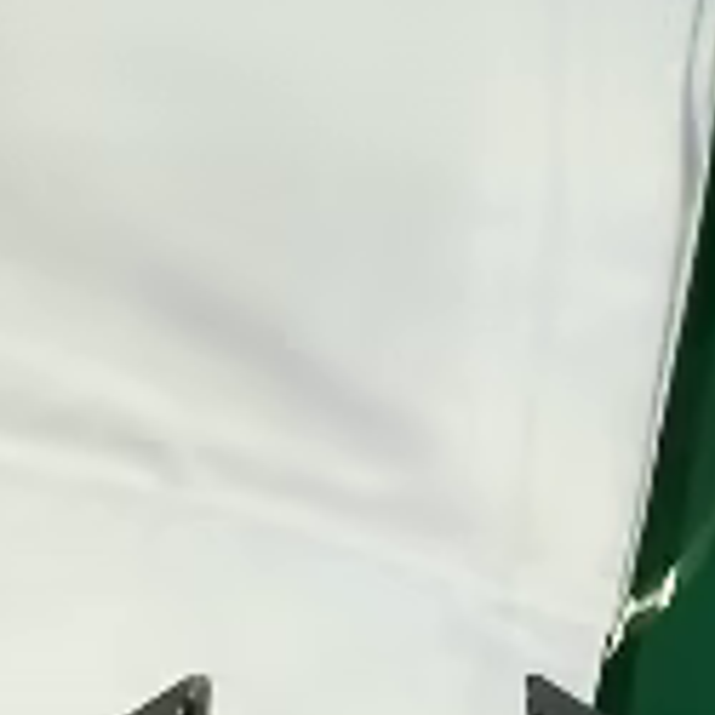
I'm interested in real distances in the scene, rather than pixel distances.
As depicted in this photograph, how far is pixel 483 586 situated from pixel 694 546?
0.139ft

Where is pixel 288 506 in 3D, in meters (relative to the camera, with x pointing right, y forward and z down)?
(-0.014, 0.268, 0.031)

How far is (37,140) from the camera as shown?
0.839 feet

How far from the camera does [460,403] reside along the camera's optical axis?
0.250 m

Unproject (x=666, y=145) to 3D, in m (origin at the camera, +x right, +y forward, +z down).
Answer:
(0.051, 0.225, -0.035)

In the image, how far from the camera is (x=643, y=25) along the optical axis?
220 millimetres

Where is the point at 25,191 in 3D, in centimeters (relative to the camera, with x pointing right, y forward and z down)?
(-6.5, 26.0, -3.2)

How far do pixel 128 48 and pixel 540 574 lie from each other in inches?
4.99

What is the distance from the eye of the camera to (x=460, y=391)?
24.9 centimetres

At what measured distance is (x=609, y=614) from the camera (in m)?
0.257

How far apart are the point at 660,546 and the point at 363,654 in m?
0.068

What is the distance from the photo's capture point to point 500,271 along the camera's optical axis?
0.240m

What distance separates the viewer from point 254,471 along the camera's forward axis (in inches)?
10.53

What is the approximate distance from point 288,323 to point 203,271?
0.77 inches

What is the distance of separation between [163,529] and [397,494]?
54 mm

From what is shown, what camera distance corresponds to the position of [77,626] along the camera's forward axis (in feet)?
0.962

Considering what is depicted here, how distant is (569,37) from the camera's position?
0.736 feet
